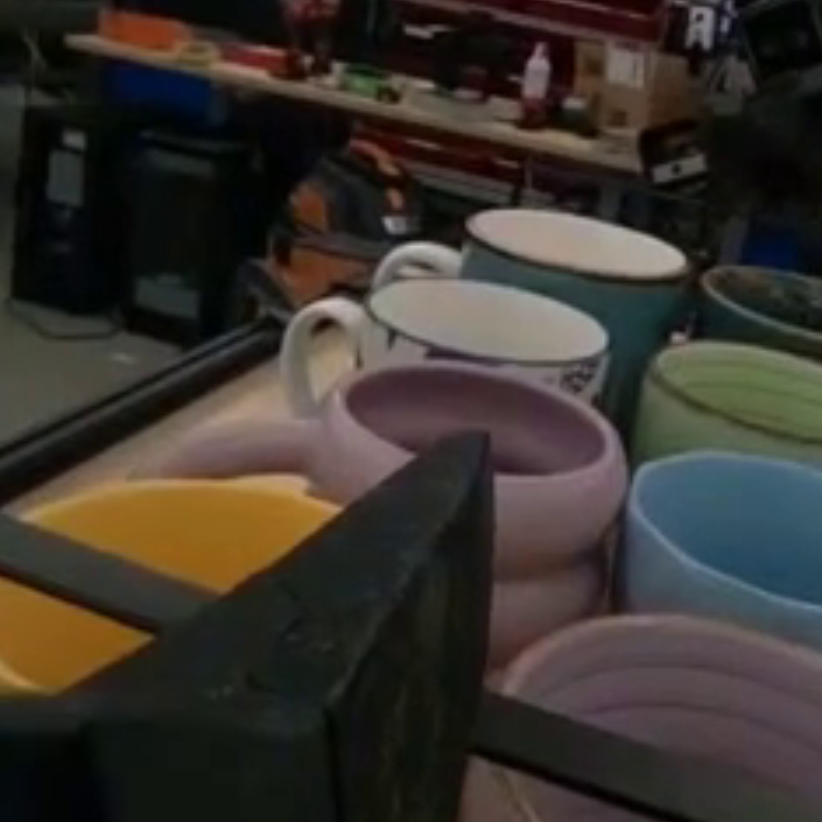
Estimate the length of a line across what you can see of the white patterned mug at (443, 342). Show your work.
Physical span ≈ 11.7 cm
Endpoints: (280, 349), (605, 337)
Apparent span = √((605 - 280)² + (349 - 337)²) = 325 px
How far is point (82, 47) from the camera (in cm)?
294.8
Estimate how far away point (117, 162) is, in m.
2.832
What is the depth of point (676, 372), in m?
0.402
